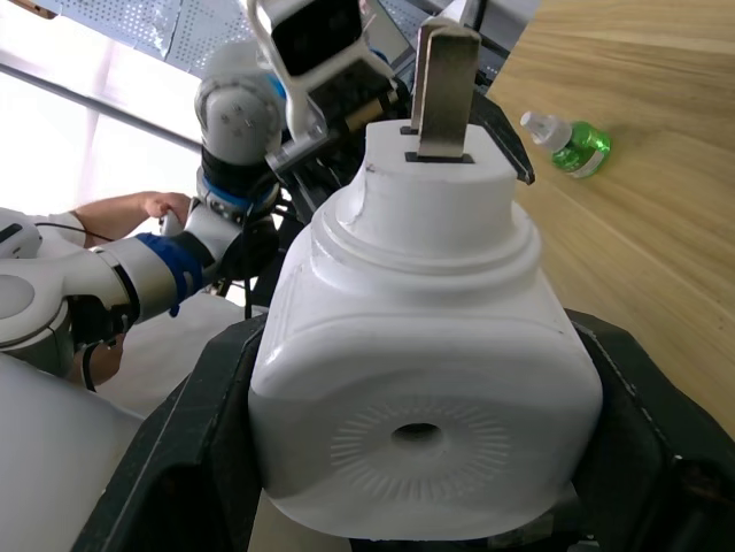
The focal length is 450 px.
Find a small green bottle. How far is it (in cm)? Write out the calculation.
Position in the image: (578, 146)
Endpoints: (523, 117), (602, 162)
Size in the image = sqrt((602 - 523)**2 + (162 - 117)**2) = 91 px
Actual size ~ 8.0 cm
Depth = focal length * actual size / size in the image = 450 * 8.0 / 91 = 39.6 cm
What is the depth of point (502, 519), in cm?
8.6
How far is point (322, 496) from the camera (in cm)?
8.1
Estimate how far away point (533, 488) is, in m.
0.08
